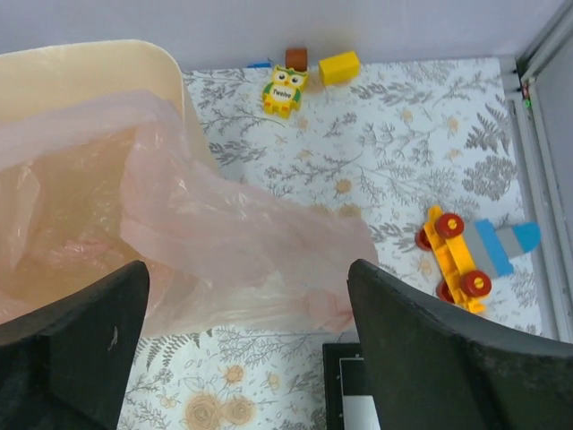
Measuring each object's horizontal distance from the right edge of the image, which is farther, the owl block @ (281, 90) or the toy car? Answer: The owl block.
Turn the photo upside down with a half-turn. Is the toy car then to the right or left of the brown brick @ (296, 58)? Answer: Left.
